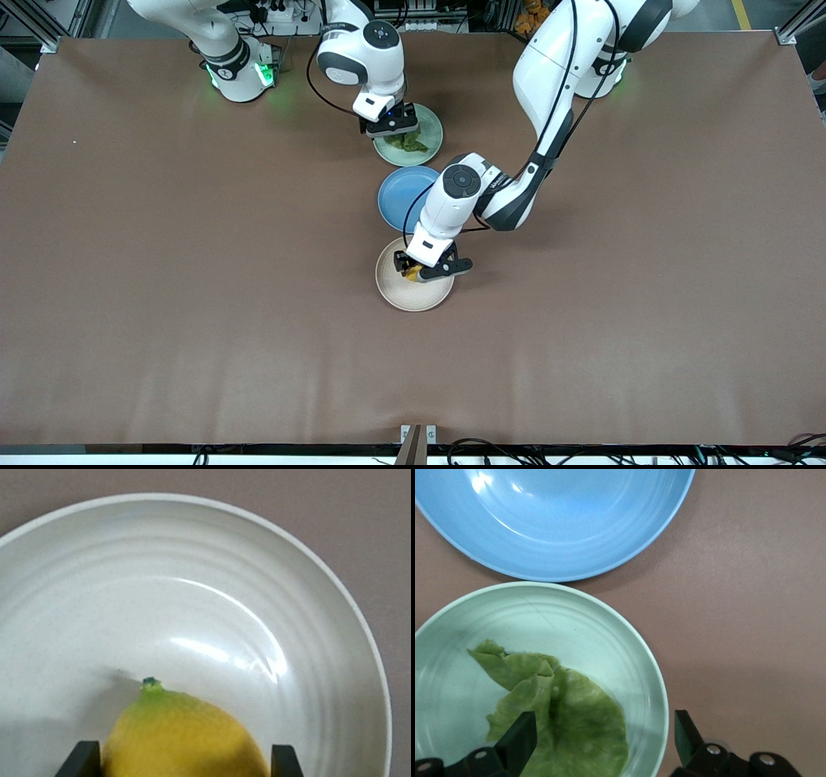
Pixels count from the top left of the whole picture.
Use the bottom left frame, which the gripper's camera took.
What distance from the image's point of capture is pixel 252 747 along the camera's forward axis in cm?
15.6

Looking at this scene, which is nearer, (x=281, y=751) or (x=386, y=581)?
(x=281, y=751)

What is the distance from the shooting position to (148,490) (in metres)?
0.192

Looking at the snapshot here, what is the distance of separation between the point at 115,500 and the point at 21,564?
0.128 ft

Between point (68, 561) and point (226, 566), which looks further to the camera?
point (226, 566)

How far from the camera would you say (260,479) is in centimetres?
20.6

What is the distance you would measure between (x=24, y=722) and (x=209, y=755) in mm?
74

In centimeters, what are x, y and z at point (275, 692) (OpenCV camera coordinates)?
(3.1, 3.0, 20.4)

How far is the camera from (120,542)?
0.172 metres

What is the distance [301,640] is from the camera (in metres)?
0.200

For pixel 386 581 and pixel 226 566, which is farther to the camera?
pixel 386 581

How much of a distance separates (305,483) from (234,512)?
0.190 feet

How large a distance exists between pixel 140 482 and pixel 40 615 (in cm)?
6.7

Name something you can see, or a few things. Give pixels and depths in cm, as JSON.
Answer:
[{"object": "plate", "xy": [66, 611], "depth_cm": 17.5}]

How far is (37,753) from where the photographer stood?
175mm

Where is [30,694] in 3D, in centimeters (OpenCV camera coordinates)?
(-6.5, 2.7, 17.3)

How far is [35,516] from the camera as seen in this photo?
179 mm

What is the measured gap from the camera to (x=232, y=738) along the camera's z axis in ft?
0.498
